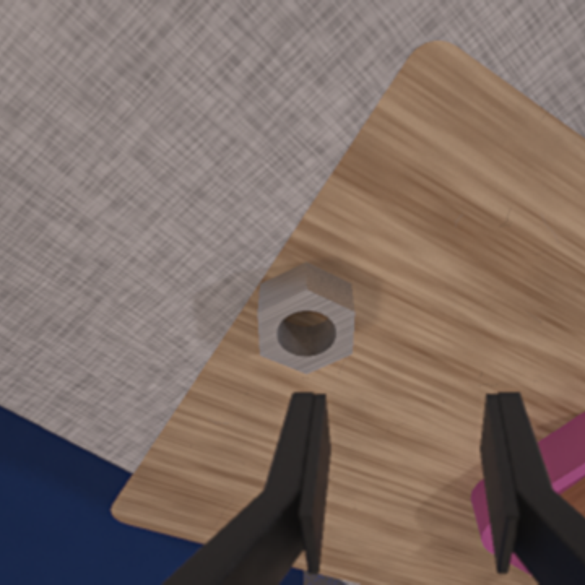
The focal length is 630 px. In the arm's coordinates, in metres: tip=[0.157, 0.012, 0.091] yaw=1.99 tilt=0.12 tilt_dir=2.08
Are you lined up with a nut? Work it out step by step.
Nut: at (306, 340)
Spot straight below the gripper: (357, 156)
Gap right in the picture ≈ -0.026 m
Gap up in the picture ≈ -0.079 m
Picture right, in the arm's axes = (cos(yaw), sin(yaw)) = (cos(1.99), sin(1.99)) = (-0.407, 0.913)
Picture up, in the arm's axes = (-sin(yaw), cos(yaw)) = (-0.913, -0.407)
Move = gap right * picture right + gap up * picture up = -0.026 * (-0.407, 0.913) + (-0.079) * (-0.913, -0.407) = (0.083, 0.008) m
New position = tip + move = (0.157, 0.012) + (0.083, 0.008) = (0.240, 0.020) m
Distance to move = sqrt(0.083^2 + 0.008^2) = 0.083 m
Lined up (within 0.02 m)? 0.083 >= 0.02, so no
